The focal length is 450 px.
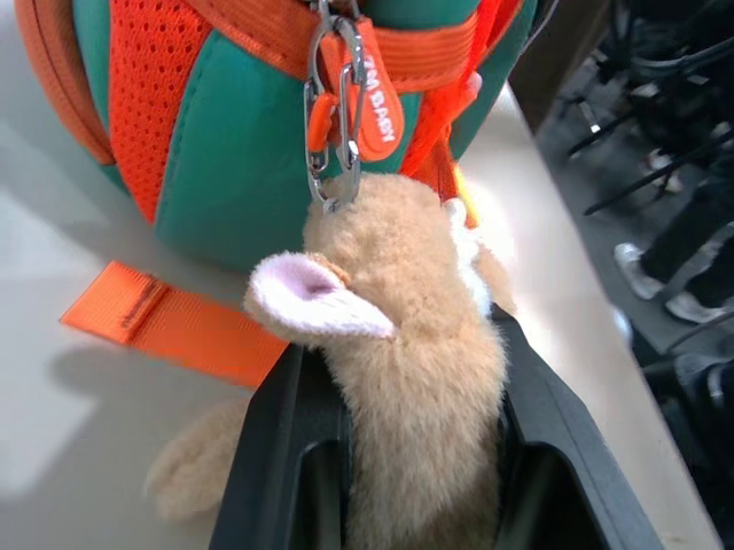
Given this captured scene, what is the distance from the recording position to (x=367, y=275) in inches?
2.72

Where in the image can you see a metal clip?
(327, 115)

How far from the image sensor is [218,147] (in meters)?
0.11

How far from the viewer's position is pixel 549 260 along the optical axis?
0.26 meters

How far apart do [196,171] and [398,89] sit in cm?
5.4

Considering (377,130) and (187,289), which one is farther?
(187,289)

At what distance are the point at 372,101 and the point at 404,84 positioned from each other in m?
0.02

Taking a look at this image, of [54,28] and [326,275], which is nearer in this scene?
[326,275]

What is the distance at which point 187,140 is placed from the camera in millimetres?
108

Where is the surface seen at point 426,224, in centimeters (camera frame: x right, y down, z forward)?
(1.0, -0.9, 8.0)

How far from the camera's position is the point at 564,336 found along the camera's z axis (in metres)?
0.22

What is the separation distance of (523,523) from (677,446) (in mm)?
200

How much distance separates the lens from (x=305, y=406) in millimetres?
61

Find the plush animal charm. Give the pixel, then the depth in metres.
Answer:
(397,344), 0.063 metres

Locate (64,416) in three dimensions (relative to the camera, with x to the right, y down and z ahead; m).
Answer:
(-0.078, 0.036, 0.115)

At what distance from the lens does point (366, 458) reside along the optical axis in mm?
60

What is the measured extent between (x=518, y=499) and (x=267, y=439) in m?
0.04

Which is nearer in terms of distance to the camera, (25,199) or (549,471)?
(549,471)

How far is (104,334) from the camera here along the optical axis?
13.2 centimetres
